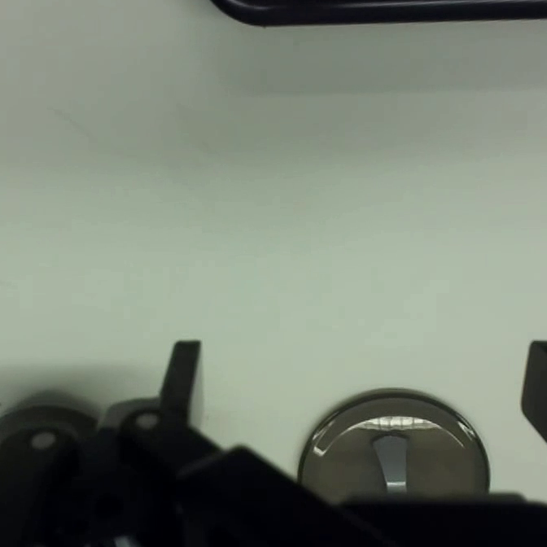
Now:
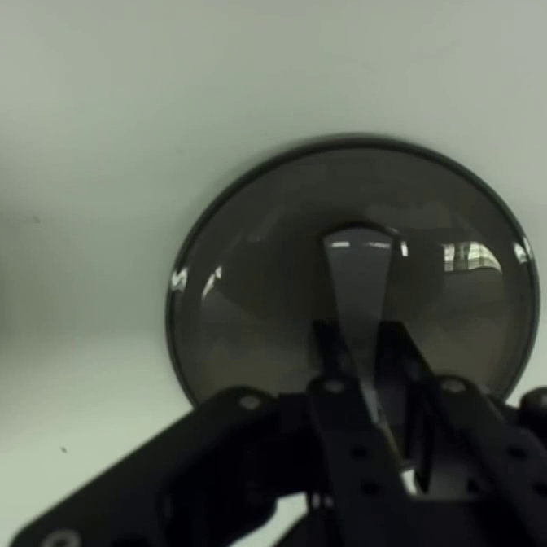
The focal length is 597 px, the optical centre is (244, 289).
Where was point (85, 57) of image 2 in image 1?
[242, 348]
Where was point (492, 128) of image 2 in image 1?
[434, 388]
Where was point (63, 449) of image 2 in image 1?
hidden
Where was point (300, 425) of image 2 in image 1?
on the gripper
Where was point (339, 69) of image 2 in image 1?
[361, 359]
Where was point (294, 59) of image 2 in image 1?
[340, 354]
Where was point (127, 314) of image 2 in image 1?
hidden
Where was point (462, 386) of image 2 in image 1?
on the gripper
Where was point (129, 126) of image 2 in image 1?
[260, 378]
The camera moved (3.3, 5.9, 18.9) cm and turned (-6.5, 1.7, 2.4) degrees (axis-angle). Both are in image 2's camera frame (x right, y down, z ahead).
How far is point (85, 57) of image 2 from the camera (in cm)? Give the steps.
In image 1: (242, 348)
Lens distortion: small
With the camera's turn undone = (242, 348) rotated by (6.5, -1.7, -2.4) degrees = (225, 281)
Parallax in y = 281 - 57 = 224 px
Pixels from centre = 281 - 289 = -8 px
Depth = (focal length * move down - pixels from centre * move ahead) / parallax = (597 * 5.9 - (-8) * 18.9) / 224 = (3522.3 - (-151.2)) / 224 = 3673.5 / 224 = 16.4 cm
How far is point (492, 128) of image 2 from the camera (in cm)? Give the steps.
In image 1: (434, 388)
Lens distortion: small
With the camera's turn undone = (434, 388) rotated by (6.5, -1.7, -2.4) degrees = (415, 311)
Parallax in y = 311 - 128 = 183 px
Pixels from centre = 311 - 289 = 22 px
Depth = (focal length * move down - pixels from centre * move ahead) / parallax = (597 * 5.9 - 22 * 18.9) / 183 = (3522.3 - 415.8) / 183 = 3106.5 / 183 = 17.0 cm
